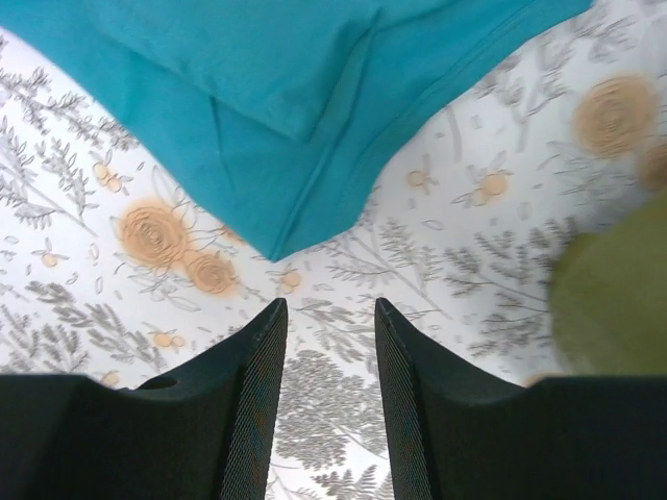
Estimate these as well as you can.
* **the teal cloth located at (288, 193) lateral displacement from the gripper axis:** 24 mm to the left
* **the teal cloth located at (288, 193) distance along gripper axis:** 91 mm
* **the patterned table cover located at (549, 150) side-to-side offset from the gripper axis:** 115 mm to the right
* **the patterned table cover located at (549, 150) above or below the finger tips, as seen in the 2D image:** above
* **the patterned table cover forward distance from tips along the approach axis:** 100 mm
